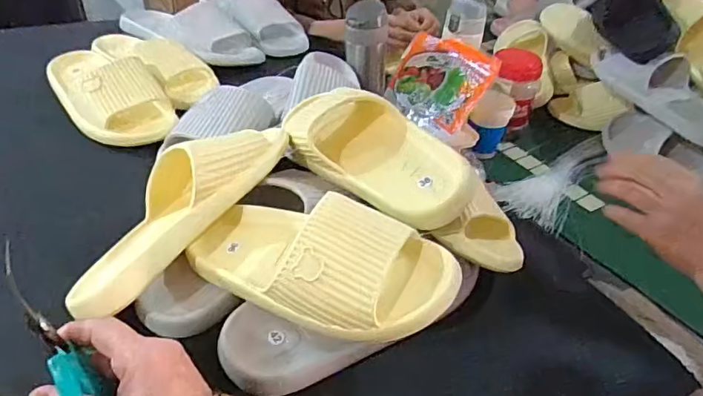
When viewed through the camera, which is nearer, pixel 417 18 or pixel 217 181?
pixel 217 181

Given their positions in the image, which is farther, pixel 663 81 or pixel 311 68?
pixel 663 81

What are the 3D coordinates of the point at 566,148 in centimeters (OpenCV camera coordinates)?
(38.2, -8.8, 92.4)

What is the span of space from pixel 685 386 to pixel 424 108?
1.623ft

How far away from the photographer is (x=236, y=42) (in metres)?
0.864

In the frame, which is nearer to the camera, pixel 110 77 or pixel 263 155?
pixel 263 155

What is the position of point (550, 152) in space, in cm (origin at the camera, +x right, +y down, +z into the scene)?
(34.9, -8.0, 91.2)

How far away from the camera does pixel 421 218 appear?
0.456 meters

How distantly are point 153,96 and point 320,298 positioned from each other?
0.450 metres

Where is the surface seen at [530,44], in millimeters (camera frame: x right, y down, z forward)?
(373, -319, 1085)

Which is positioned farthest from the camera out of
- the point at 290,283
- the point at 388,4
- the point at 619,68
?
the point at 388,4

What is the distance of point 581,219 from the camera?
2.627 ft

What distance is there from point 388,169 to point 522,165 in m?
0.480

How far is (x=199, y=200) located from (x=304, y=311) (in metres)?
0.144

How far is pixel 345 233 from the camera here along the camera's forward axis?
1.283 feet

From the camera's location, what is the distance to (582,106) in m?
1.024

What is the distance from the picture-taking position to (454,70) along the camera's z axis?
787mm

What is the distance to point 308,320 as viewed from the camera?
1.262 feet

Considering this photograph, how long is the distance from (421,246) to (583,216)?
0.492m

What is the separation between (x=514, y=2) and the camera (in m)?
1.375

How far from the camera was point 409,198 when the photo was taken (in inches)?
18.44

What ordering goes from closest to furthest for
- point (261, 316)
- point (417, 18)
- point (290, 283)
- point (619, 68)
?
point (290, 283)
point (261, 316)
point (619, 68)
point (417, 18)

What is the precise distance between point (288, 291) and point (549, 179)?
0.597 m
